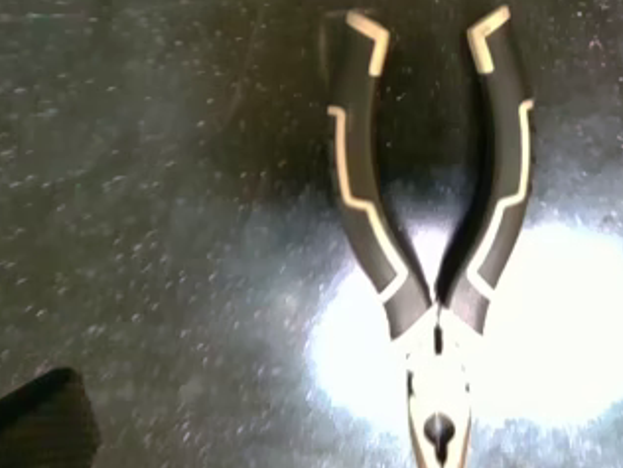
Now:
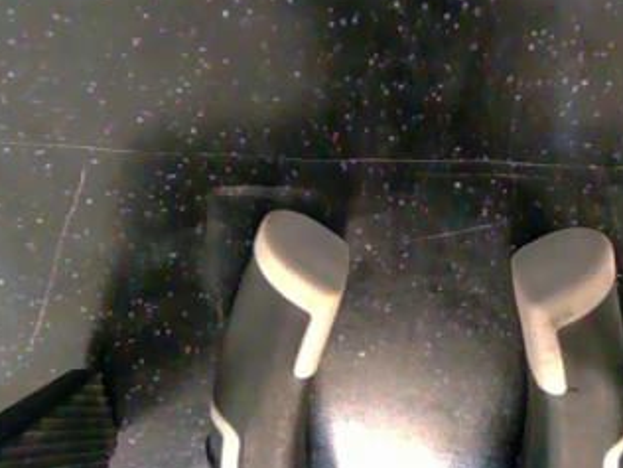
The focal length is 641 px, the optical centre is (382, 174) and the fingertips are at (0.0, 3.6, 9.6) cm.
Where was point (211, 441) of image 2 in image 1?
[329, 126]
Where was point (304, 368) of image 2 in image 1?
[374, 70]
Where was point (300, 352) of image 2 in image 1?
[371, 61]
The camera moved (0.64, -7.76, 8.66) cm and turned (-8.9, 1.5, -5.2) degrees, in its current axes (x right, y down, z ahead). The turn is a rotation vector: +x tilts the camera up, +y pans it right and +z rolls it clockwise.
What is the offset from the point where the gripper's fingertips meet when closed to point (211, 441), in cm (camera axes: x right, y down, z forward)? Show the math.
In image 1: (329, 126)
Lens distortion: small
With the camera's turn undone = (329, 126) rotated by (8.9, -1.5, 5.2) degrees = (320, 18)
Shift in y = 18 − 441 = -423 px
Pixels from centre = 18 − 174 = -156 px
Depth = (focal length × move down − pixels from centre × move ahead) ÷ shift = (641 × (-7.76) − (-156) × 8.66) ÷ (-423) = (-4974.16 − (-1350.96)) ÷ (-423) = -3623.2 ÷ (-423) = 8.6 cm
Right of the camera = (x − centre x) × depth ÷ focal length = (211 − 382) × 8.6 ÷ 641 = -2.3 cm
Down from the camera = (y − centre y) × depth ÷ focal length = (441 − 174) × 8.6 ÷ 641 = 3.6 cm
Offset = (right, down, depth) − fingertips = (-2.3, 3.6, 8.6) − (0.0, 3.6, 9.6) = (-2.3, 0.0, -1.0) cm
Between the fingers? maybe
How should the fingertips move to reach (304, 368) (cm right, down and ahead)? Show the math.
In image 1: (374, 70)
Lens distortion: small
With the camera's turn undone = (374, 70) rotated by (8.9, -1.5, 5.2) degrees = (371, -37)
Shift in y = -37 − 368 = -405 px
Pixels from centre = -37 − 174 = -211 px
Depth = (focal length × move down − pixels from centre × move ahead) ÷ shift = (641 × (-7.76) − (-211) × 8.66) ÷ (-405) = (-4974.16 − (-1827.26)) ÷ (-405) = -3146.9 ÷ (-405) = 7.8 cm
Right of the camera = (x − centre x) × depth ÷ focal length = (304 − 382) × 7.8 ÷ 641 = -0.9 cm
Down from the camera = (y − centre y) × depth ÷ focal length = (368 − 174) × 7.8 ÷ 641 = 2.4 cm
Offset = (right, down, depth) − fingertips = (-0.9, 2.4, 7.8) − (0.0, 3.6, 9.6) = (-0.9, -1.2, -1.8) cm
Between the fingers? no
